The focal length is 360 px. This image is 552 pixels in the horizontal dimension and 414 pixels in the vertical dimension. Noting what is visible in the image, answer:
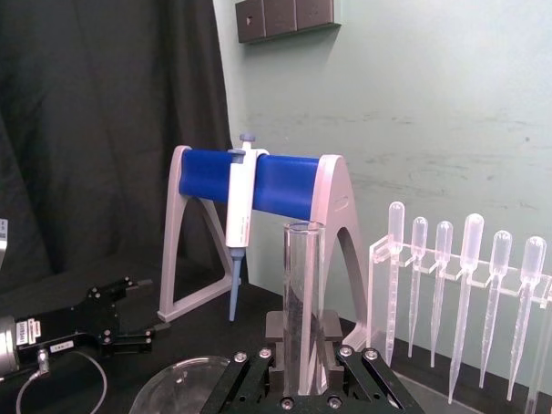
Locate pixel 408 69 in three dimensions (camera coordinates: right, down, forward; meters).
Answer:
(0.250, -0.258, 0.675)

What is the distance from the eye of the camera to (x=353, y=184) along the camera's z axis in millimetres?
822

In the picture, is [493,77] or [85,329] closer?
[85,329]

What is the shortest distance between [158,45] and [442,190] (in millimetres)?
701

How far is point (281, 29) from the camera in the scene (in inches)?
30.99

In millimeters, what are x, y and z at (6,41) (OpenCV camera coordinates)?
(-493, -303, 652)

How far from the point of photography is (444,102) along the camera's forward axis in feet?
2.134

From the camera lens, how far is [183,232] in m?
0.986

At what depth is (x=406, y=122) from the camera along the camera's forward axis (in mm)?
704

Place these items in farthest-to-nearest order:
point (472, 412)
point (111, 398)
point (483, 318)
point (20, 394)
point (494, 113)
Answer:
point (483, 318)
point (494, 113)
point (111, 398)
point (472, 412)
point (20, 394)

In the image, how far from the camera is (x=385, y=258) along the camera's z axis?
0.359m

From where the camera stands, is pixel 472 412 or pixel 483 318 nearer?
pixel 472 412

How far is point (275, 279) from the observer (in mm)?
1075

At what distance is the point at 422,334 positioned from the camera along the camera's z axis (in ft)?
2.661

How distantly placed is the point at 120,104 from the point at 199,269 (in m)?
0.412

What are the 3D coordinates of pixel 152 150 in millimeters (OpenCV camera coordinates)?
(-302, -139, 876)

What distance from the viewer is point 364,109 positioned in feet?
2.469

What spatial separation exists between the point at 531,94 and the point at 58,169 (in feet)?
2.914

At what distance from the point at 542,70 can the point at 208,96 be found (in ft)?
2.271

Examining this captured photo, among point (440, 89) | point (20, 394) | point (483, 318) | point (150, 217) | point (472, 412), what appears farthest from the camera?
point (150, 217)

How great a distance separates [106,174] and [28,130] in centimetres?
17.2

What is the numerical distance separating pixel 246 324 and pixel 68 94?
590 mm

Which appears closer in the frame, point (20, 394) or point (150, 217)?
point (20, 394)
